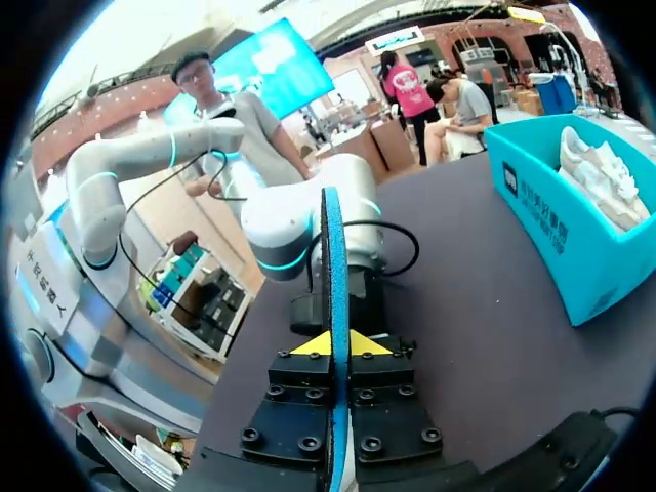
<question>Work out how far the surface at column 525, row 216 is from the camera's viewpoint.</question>
<answer>26.1 centimeters</answer>
<question>How far are the surface at column 354, row 200 and the surface at column 525, row 216 from each other?</question>
<answer>29.1 centimeters</answer>
<question>Please compute the straight-line distance between the surface at column 411, row 145 and the surface at column 199, row 227.</question>
<answer>334.1 centimeters</answer>
<question>How far back from the lens is the surface at column 440, row 80?</question>
<answer>104.7 centimeters</answer>
<question>Which is the closer of the two, the surface at column 365, row 70 or the surface at column 354, row 200?</question>
<answer>the surface at column 354, row 200</answer>
<question>is the surface at column 199, row 227 nearer to camera compared to the surface at column 411, row 145</question>
<answer>yep</answer>
<question>Is the surface at column 406, row 294 out past 45 centimeters from the camera?</question>
<answer>nope</answer>
